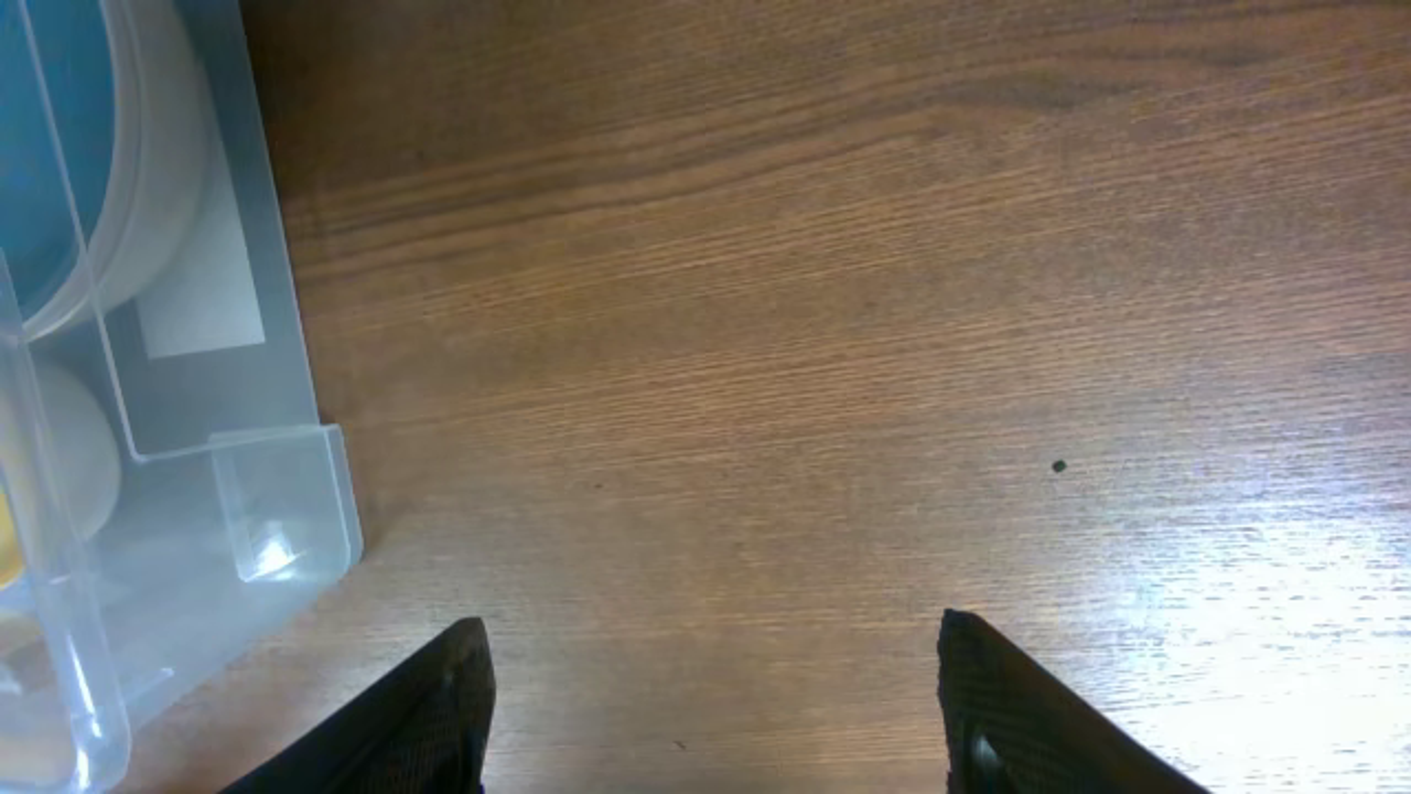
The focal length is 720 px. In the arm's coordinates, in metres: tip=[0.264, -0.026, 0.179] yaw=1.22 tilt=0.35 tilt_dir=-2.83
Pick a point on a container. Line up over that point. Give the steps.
Container: at (179, 517)
Going straight down, the gripper lands at: (810, 413)
Error right in the image ≈ -0.276 m
Error up in the image ≈ -0.055 m
Image right, in the arm's axes = (cos(yaw), sin(yaw)) = (cos(1.22), sin(1.22)) = (0.344, 0.939)
Image up, in the arm's axes = (-sin(yaw), cos(yaw)) = (-0.939, 0.344)
Move = error right × image right + error up × image up = -0.276 × (0.344, 0.939) + (-0.055) × (-0.939, 0.344) = (-0.043, -0.278) m
New position = tip + move = (0.264, -0.026) + (-0.043, -0.278) = (0.221, -0.304) m
Distance to move = √((-0.043)² + (-0.278)²) = 0.281 m
Lined up before moving (within 0.02 m)? 0.281 ≥ 0.02, so no
